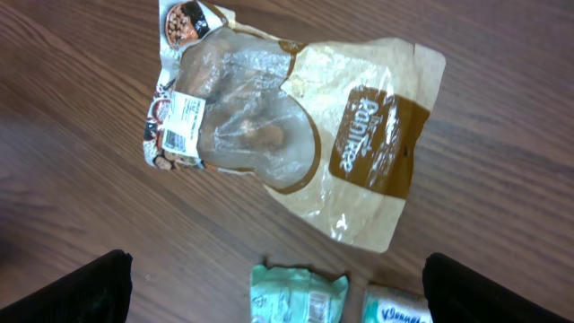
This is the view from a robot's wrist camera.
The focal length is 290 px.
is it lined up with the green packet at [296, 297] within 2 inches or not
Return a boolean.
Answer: false
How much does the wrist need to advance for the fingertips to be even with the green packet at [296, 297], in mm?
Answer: Something like 94 millimeters.
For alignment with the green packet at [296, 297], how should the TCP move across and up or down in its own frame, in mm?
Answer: Move 9 millimeters to the right and 125 millimeters down.
